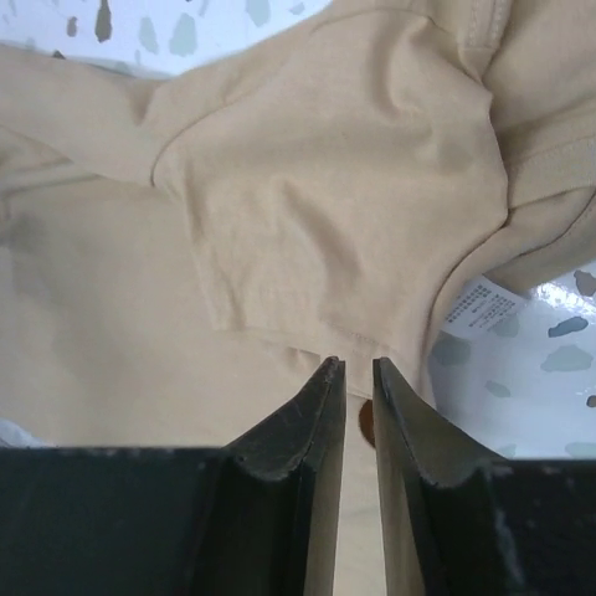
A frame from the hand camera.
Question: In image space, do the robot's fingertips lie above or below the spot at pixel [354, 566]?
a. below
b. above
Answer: b

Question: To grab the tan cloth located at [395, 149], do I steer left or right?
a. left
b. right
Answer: b

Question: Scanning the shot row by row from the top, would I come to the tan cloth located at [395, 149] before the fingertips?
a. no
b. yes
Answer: b

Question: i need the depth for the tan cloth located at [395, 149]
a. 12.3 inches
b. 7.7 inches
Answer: b

